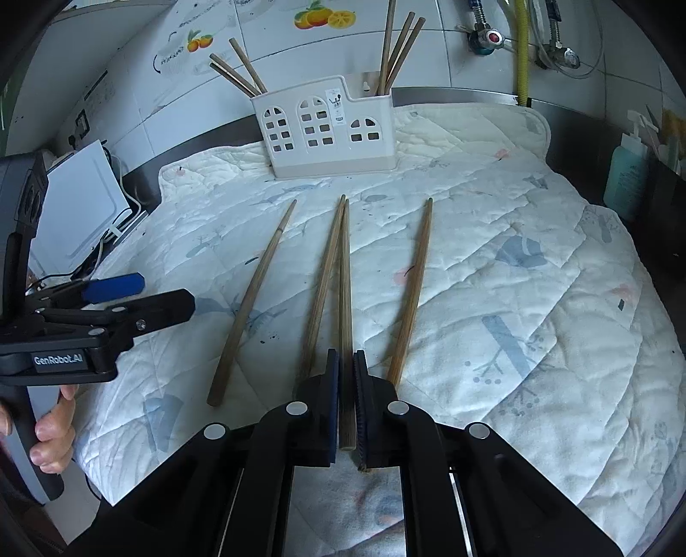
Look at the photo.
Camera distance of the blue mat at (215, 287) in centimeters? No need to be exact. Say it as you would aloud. not found
Compare the depth of point (172, 189) and point (263, 197); which is closer to the camera? point (263, 197)
Find a white quilted mat and give the pixel. (492, 265)
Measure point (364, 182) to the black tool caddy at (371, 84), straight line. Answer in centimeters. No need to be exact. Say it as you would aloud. not in this picture
Give me the depth of point (127, 390). Answer in centimeters. No need to be exact. Say it as you would aloud. fourteen centimetres
